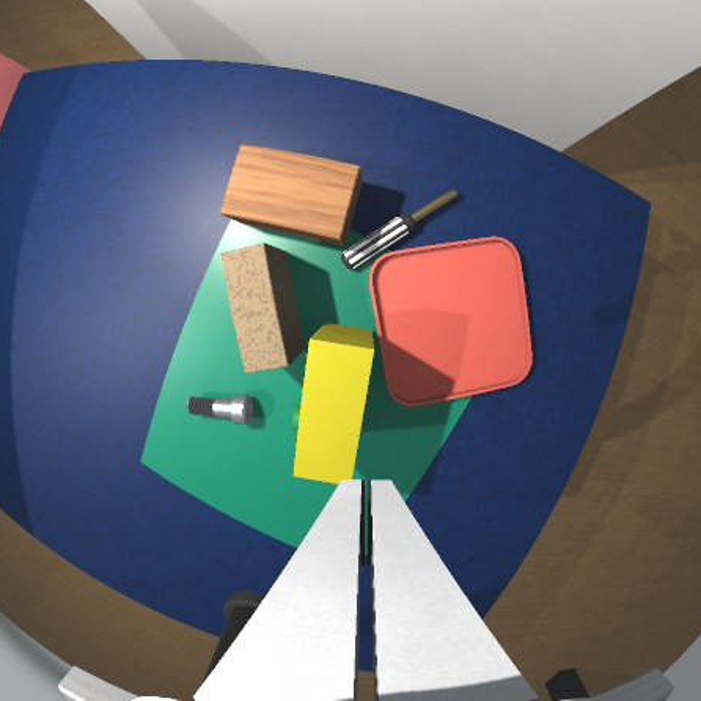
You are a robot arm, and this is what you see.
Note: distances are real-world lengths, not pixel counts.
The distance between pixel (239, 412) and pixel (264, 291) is 135 millimetres.
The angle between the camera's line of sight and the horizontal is 79°.
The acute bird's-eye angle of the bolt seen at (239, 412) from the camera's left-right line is 0°.
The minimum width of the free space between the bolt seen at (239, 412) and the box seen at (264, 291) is 45 millimetres.
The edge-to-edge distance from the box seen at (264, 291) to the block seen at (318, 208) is 17 millimetres.
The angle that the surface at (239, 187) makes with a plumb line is 90°.
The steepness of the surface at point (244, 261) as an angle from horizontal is 0°.
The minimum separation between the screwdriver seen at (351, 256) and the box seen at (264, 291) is 52 millimetres.
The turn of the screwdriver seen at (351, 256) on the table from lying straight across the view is 34°.
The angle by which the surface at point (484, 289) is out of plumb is 90°.
